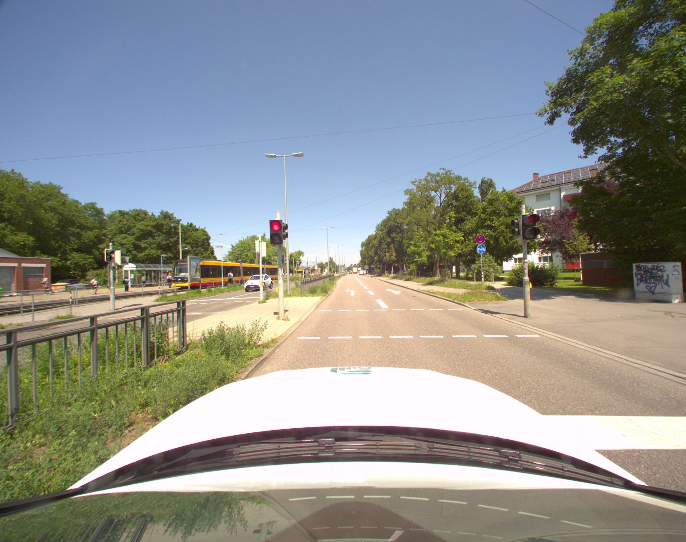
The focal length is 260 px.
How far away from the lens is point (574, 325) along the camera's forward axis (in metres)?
6.43

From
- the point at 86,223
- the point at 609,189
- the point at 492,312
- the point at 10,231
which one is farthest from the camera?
the point at 86,223

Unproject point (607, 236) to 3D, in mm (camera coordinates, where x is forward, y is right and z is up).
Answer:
(11188, 11333, 1412)

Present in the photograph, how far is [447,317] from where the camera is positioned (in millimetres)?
8188

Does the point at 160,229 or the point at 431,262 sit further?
the point at 160,229

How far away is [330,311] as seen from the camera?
9565mm

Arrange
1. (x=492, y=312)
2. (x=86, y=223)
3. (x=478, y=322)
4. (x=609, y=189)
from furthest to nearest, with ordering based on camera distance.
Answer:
1. (x=86, y=223)
2. (x=609, y=189)
3. (x=492, y=312)
4. (x=478, y=322)

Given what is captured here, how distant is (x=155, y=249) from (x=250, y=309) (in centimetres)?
5965

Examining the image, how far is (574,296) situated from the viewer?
36.4 ft

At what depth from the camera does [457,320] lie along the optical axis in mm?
7532

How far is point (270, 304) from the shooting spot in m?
11.6

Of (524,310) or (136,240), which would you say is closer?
(524,310)

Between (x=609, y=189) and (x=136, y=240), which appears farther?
(x=136, y=240)

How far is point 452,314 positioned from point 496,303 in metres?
3.04

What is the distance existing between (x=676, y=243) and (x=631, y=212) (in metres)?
1.79

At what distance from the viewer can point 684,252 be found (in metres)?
9.51

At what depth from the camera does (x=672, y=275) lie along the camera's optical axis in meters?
8.81

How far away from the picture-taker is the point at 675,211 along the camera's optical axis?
959 cm

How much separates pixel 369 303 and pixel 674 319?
350 inches

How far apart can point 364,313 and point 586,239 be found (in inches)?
872

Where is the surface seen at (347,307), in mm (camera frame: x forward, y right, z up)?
(10790, -30, -1560)

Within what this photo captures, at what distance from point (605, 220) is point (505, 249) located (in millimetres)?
16353

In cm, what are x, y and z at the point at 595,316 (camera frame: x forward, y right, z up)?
(713, 687, -128)
